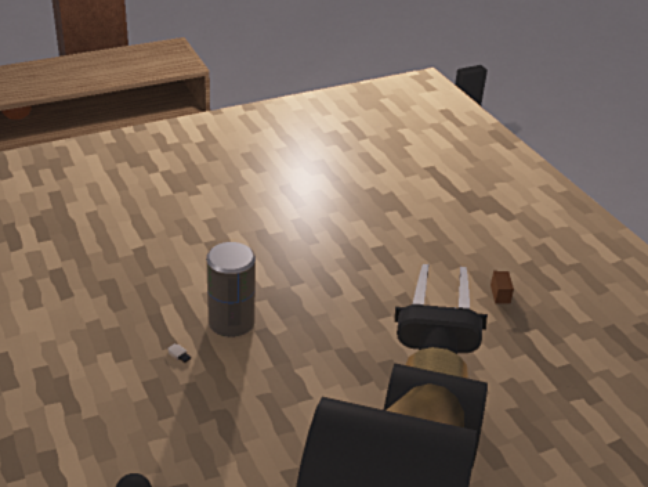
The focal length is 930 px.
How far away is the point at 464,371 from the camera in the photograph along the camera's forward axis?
1079mm

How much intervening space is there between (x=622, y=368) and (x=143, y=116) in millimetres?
1623

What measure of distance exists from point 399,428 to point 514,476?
0.570m

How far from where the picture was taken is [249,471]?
1.104 metres

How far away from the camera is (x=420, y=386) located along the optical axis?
1.004m

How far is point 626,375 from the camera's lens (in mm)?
1271

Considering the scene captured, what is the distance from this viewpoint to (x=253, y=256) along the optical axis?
1.234 meters

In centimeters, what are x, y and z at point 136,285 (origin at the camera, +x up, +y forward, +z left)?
(-6.2, 135.8, 27.8)

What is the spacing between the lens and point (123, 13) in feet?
8.611

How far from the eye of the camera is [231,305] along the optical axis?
1241mm

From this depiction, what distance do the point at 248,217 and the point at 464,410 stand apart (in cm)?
61.4

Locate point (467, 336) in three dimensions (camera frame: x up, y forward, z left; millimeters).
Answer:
(-113, 1139, -173)

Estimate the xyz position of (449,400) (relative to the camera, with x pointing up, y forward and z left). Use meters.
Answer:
(-0.157, 0.943, -0.125)

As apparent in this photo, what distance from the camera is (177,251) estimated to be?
4.684 feet

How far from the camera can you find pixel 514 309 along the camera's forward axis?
1.365m

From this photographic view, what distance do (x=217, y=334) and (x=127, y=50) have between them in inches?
58.79
